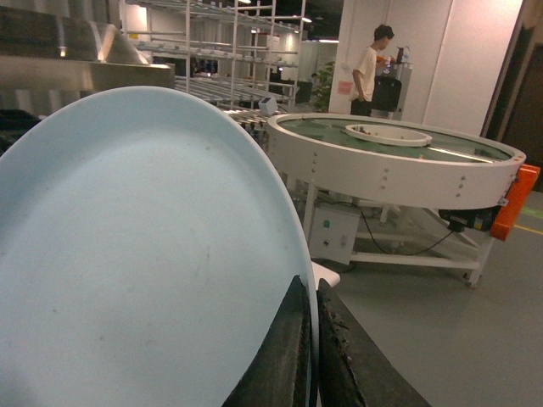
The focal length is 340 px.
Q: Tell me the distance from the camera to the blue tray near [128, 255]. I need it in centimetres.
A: 13.6
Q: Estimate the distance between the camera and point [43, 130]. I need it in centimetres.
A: 14.7
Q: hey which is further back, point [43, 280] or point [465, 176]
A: point [465, 176]
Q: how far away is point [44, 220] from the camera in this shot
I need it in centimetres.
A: 15.5
